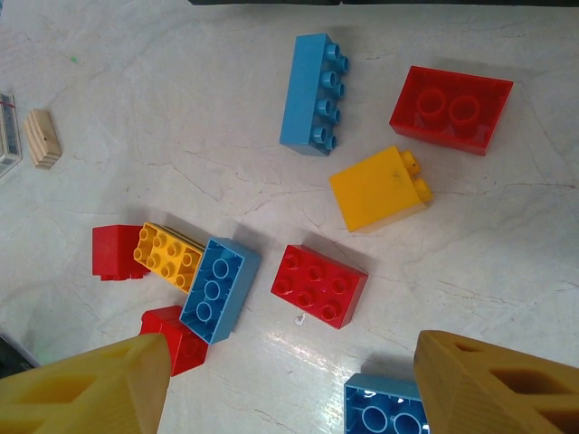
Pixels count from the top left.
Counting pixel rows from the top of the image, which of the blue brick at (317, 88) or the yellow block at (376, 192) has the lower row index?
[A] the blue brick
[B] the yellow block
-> A
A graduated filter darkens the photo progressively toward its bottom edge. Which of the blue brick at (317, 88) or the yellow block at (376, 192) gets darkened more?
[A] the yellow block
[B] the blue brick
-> A
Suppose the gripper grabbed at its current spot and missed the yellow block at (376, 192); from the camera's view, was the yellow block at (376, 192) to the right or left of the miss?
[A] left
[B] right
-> B
